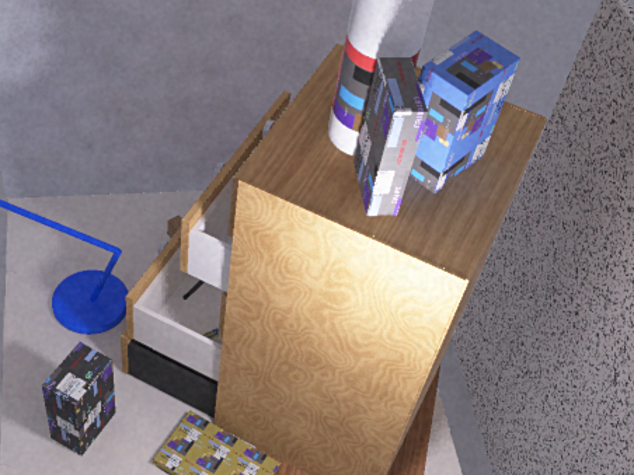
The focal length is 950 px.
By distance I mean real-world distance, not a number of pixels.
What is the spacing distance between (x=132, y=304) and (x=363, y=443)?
1.365ft

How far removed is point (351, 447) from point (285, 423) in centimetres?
11.4

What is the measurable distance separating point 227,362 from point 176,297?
0.214 metres

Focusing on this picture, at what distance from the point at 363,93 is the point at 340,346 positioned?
0.359m

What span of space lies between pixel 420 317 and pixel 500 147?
0.822 feet

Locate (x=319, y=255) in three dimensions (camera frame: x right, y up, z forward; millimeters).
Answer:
(2, -23, 1182)

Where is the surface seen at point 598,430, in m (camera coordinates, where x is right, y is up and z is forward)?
(0.536, -0.370, 1.848)

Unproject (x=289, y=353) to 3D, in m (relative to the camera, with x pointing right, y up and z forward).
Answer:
(-0.039, -0.166, 1.361)

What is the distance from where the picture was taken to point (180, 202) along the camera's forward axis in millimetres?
1928

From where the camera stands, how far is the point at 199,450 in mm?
1558

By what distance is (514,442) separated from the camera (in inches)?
88.03

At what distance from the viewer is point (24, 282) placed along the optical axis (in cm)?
175.1

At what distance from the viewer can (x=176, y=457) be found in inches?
60.77

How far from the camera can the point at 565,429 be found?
1.978 meters

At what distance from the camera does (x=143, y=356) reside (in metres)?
1.581

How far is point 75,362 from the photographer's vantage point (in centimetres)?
146.2

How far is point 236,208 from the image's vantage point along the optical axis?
46.84 inches
